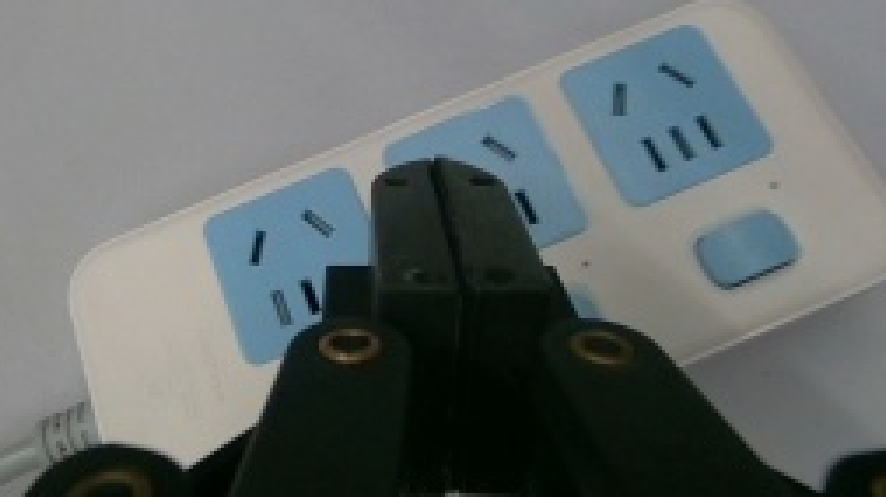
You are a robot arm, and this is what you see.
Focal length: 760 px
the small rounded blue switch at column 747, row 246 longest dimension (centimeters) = 2
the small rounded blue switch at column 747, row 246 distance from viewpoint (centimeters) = 15
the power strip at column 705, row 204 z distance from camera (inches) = 6
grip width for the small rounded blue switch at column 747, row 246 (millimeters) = 11
